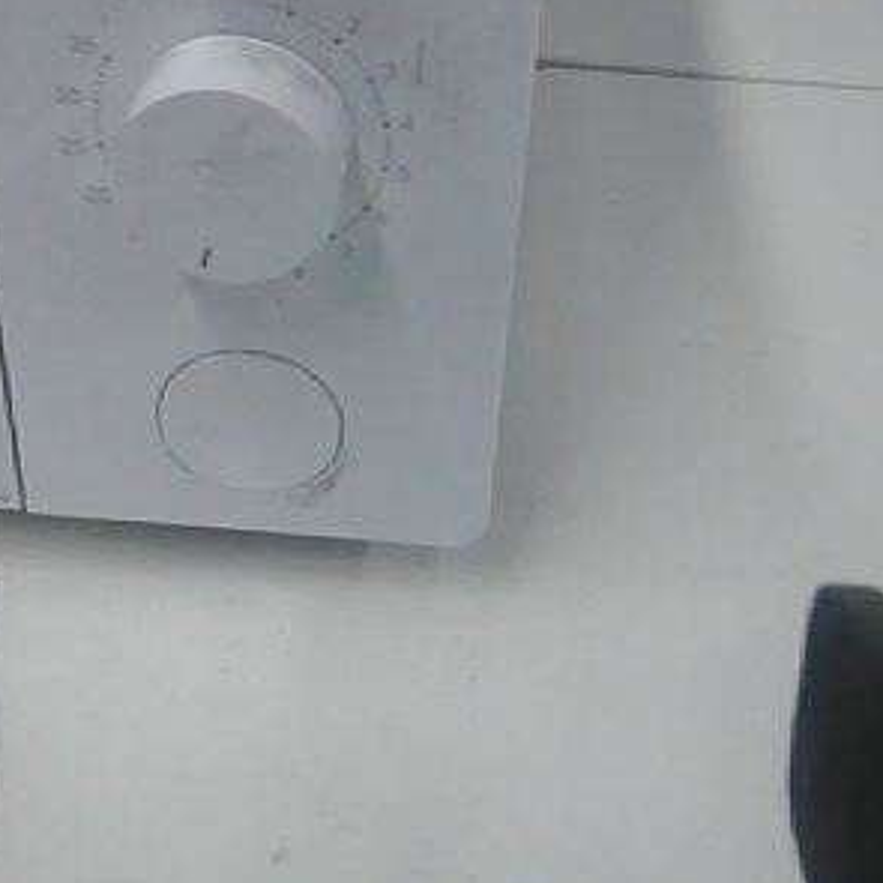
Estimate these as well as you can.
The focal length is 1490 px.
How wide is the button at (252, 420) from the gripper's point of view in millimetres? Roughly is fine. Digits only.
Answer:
35
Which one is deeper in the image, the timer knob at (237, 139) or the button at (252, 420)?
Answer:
button
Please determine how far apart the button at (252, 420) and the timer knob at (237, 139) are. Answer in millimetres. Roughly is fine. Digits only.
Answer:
70
